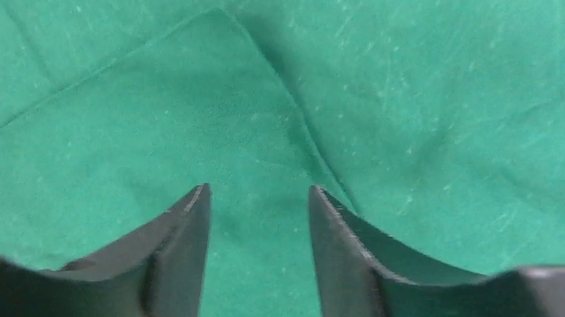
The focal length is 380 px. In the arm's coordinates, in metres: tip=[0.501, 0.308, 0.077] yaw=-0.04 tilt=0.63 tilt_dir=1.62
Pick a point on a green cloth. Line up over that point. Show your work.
Green cloth: at (367, 54)
Spot straight below the gripper: (265, 157)
Error right in the image ≈ 0.048 m
Error up in the image ≈ 0.053 m
Image right, in the arm's axes = (cos(yaw), sin(yaw)) = (cos(-0.04), sin(-0.04)) = (0.999, -0.040)
Image up, in the arm's axes = (-sin(yaw), cos(yaw)) = (0.040, 0.999)
Move = error right × image right + error up × image up = 0.048 × (0.999, -0.040) + 0.053 × (0.040, 0.999) = (0.050, 0.051) m
Goal = tip + move = (0.501, 0.308) + (0.050, 0.051) = (0.551, 0.359) m
Length of the move = √(0.050² + 0.051²) = 0.071 m
Already lined up (within 0.02 m)? 0.071 ≥ 0.02, so no
